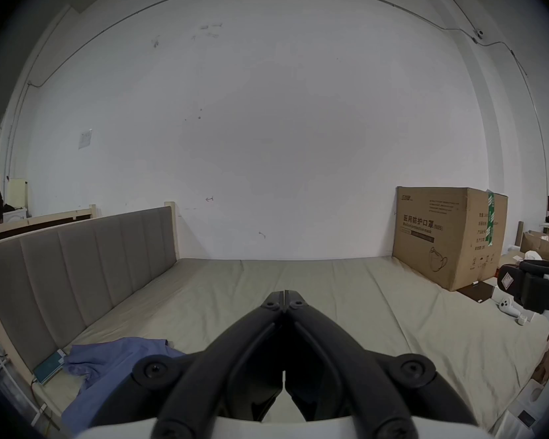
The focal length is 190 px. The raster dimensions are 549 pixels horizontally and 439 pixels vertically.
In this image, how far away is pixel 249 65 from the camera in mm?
1000

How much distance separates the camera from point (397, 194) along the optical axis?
1.111 m

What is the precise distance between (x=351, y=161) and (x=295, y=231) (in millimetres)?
576

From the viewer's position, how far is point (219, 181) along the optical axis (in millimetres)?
1117

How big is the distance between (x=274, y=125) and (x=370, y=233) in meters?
0.933

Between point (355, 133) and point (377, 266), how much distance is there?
2.793ft

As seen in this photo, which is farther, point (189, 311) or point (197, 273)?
point (197, 273)

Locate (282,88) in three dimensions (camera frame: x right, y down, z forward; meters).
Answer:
(0.047, -0.848, 1.026)

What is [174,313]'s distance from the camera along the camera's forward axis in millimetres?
570

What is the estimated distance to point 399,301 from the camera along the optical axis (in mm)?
604

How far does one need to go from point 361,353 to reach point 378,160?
1296mm

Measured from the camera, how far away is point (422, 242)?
0.847 m

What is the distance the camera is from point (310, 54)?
977 millimetres

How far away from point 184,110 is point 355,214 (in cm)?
133.8

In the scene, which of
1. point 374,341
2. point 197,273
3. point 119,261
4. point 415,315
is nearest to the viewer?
point 374,341

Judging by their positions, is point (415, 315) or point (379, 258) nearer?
point (415, 315)

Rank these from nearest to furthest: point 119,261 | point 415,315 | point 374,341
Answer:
point 374,341, point 415,315, point 119,261

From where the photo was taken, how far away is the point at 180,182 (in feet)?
3.673

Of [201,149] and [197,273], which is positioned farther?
[201,149]

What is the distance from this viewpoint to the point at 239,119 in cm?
106.1

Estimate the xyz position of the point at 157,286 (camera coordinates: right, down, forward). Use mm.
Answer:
(-557, 320, 755)

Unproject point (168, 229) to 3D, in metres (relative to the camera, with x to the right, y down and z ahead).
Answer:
(-0.645, 0.065, 1.030)

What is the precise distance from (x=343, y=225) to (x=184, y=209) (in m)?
1.037
